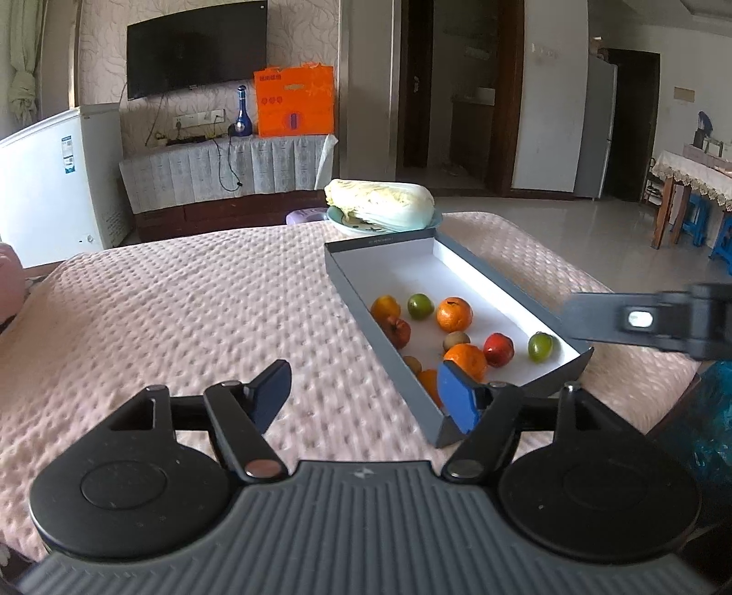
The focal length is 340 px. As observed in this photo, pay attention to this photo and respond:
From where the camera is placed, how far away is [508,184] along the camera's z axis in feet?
8.408

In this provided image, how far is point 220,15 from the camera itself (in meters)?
1.419

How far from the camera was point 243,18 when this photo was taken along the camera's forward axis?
57.98 inches

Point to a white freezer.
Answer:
(55, 179)

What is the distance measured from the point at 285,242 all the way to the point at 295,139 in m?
1.305

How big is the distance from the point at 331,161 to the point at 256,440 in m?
1.814

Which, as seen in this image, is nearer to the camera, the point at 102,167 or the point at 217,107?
the point at 102,167

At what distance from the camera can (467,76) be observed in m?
3.040

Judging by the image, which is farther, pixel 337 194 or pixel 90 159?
pixel 90 159

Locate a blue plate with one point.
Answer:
[353,224]

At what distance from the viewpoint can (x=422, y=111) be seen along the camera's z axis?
3.199m

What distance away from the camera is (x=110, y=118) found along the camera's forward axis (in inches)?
55.23

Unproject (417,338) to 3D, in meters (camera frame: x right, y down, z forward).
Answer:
(0.053, 0.053, 0.345)

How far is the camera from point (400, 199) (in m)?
0.544

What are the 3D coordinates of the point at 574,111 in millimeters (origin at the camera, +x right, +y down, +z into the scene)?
(1840, -1534, 2288)

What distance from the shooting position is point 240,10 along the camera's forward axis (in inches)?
56.66

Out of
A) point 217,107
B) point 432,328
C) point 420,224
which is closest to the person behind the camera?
point 432,328

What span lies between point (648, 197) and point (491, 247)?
13.538ft

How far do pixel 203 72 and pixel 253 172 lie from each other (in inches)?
31.12
